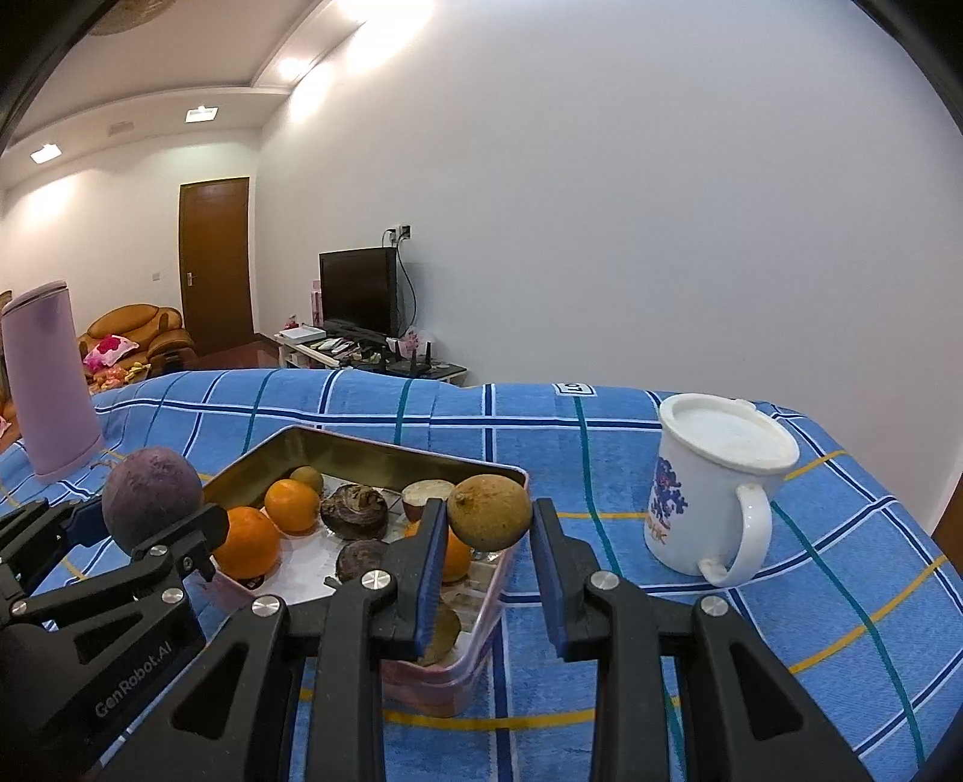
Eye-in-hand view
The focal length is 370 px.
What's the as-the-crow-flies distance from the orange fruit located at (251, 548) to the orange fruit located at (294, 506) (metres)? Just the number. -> 0.047
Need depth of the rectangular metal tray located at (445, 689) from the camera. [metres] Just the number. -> 0.112
